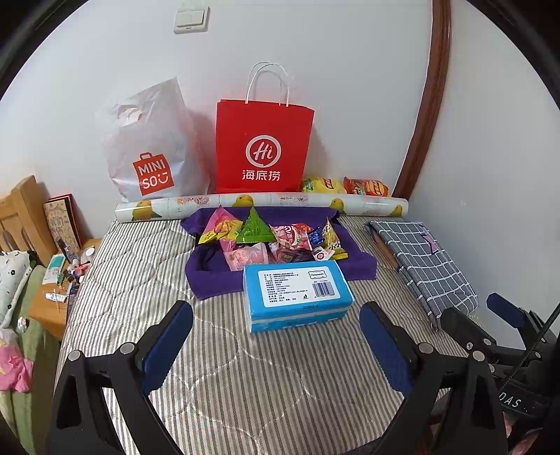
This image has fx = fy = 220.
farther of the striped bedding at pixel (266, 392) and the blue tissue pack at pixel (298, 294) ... The blue tissue pack
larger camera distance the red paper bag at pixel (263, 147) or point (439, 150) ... Point (439, 150)
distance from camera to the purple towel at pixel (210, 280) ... 33 centimetres
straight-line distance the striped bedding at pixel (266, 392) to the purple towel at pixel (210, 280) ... 19 centimetres
